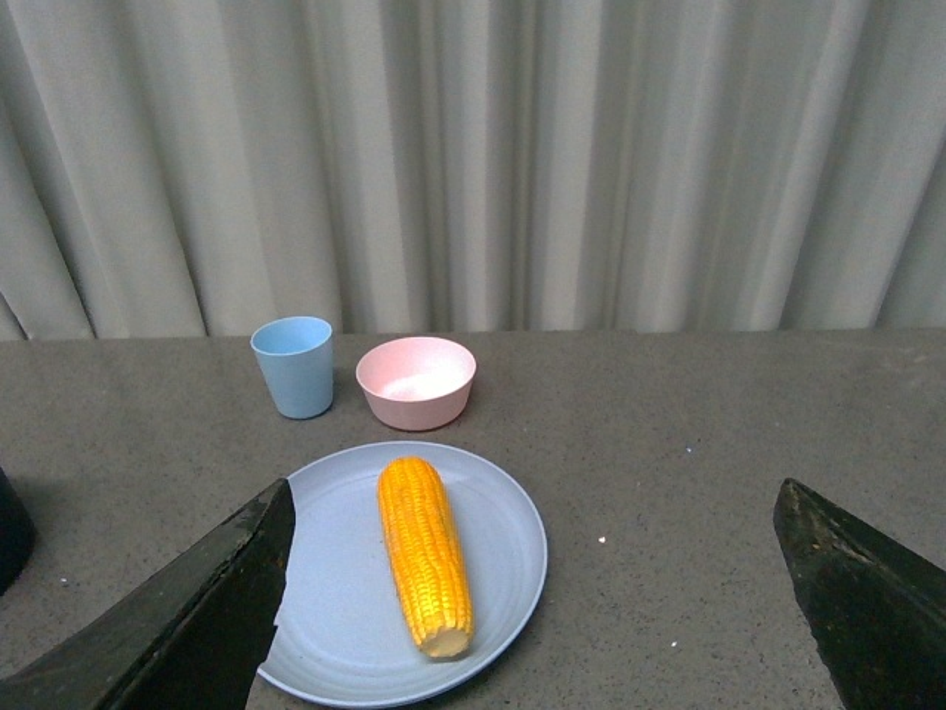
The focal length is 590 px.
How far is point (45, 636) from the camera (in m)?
0.386
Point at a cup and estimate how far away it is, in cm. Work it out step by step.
Location: (293, 383)
Edge pixels: (291, 317), (291, 417)
Size in the image = 417 - 317 = 100 px
Physical size ≈ 10.4 cm
Distance = focal length × physical size / size in the image = 590 × 10.4 / 100 = 61.4 cm
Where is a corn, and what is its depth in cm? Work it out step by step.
Location: (422, 539)
Edge pixels: (391, 566), (459, 549)
Size in the image = √((459 - 391)² + (566 - 549)²) = 70 px
Physical size ≈ 4.6 cm
Distance = focal length × physical size / size in the image = 590 × 4.6 / 70 = 38.8 cm
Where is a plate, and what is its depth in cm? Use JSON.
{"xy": [343, 651], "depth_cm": 36.5}
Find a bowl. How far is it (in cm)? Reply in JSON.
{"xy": [416, 380], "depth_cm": 63.7}
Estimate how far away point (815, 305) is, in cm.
75.0
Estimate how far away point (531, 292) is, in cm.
75.7
